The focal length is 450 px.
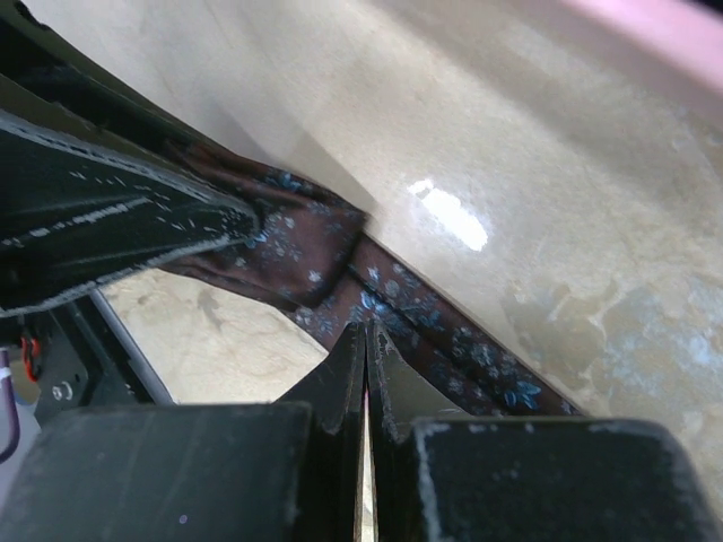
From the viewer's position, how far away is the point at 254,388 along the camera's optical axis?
0.712 ft

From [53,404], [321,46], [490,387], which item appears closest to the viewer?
[490,387]

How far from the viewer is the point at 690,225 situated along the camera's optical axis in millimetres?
114

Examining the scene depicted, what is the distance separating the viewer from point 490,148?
13.9 cm

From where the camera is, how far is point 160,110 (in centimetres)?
14.8

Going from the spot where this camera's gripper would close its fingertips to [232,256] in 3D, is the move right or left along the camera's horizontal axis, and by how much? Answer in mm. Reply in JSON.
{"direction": "left", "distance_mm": 48}

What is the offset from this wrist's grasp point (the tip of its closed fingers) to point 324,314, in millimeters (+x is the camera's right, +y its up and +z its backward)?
(-17, 3, -29)

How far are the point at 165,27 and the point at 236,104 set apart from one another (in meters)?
0.063

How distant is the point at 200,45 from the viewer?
20.1cm

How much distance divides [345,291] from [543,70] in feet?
0.321

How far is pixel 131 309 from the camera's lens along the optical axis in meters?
0.267

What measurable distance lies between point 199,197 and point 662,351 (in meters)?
0.143

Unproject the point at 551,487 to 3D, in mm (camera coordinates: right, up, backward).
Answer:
(12, -14, -30)

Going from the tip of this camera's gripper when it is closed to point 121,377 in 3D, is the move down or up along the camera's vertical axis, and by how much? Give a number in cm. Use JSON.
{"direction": "down", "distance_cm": 4.6}

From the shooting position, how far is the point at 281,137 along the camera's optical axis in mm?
183

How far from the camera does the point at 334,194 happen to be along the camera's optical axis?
0.170m

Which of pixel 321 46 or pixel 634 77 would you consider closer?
pixel 634 77

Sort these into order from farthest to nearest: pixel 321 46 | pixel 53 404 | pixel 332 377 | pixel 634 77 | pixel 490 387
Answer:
1. pixel 53 404
2. pixel 321 46
3. pixel 490 387
4. pixel 634 77
5. pixel 332 377

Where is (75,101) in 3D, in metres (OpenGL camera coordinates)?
(-0.089, 0.053, -0.133)

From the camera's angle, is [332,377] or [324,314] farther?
[324,314]

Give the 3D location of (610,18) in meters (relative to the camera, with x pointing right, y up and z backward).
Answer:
(0.063, 0.068, -0.115)

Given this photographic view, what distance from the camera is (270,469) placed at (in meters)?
0.031

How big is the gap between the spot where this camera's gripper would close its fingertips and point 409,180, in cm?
5.4

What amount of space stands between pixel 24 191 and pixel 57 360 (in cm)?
24.1

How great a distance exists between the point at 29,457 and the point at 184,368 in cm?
23.2

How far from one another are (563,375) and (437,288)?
0.049m

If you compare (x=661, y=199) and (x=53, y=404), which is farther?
(x=53, y=404)
